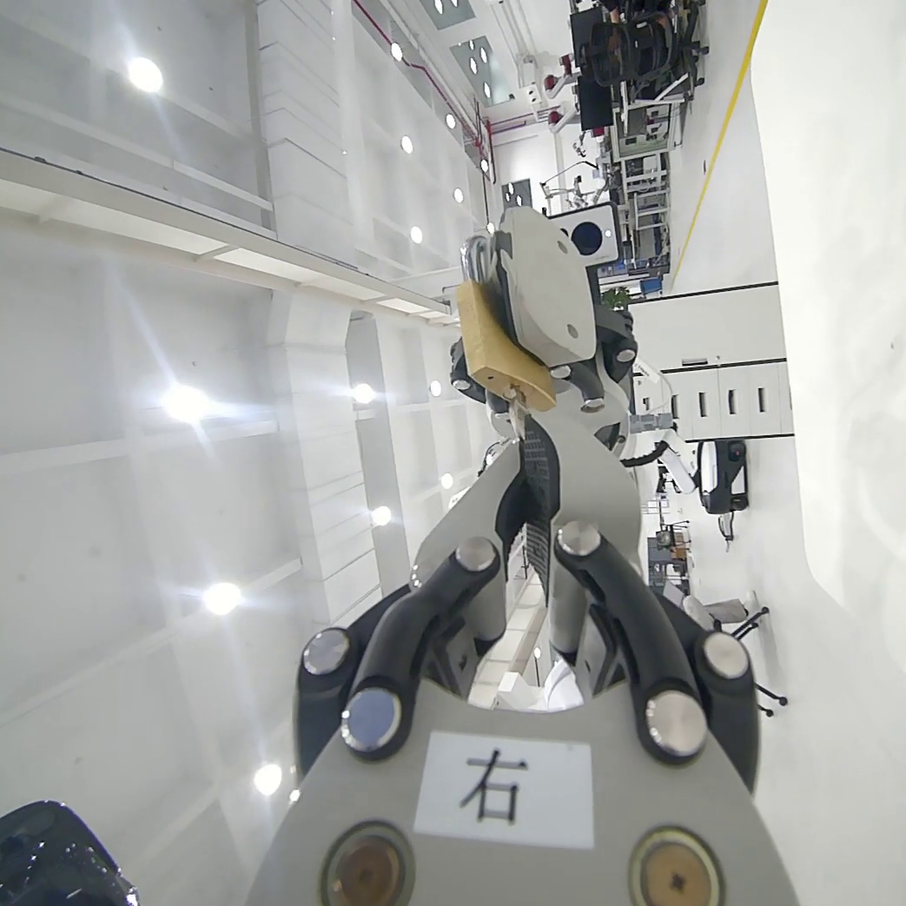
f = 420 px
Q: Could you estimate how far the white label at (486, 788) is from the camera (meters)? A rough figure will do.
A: 0.05 meters
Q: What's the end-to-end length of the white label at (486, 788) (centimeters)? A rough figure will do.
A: 2 centimeters
